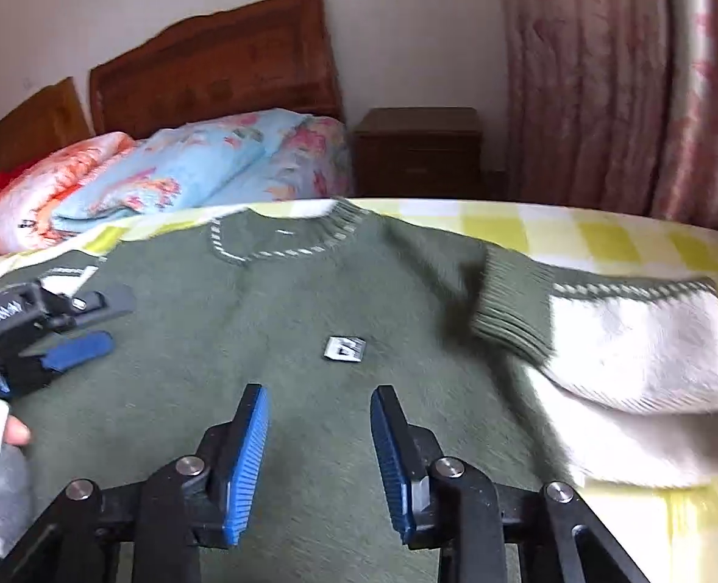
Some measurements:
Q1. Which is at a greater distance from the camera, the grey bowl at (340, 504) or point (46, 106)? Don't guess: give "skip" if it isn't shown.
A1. skip

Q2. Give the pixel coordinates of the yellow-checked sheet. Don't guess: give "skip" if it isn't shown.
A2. (626, 237)

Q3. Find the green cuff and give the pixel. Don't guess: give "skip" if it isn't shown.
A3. (510, 310)

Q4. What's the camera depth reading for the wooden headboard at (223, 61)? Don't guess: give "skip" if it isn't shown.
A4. ~133.5 cm

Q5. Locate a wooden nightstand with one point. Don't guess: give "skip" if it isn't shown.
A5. (419, 152)

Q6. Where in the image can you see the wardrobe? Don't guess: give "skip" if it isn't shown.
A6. skip

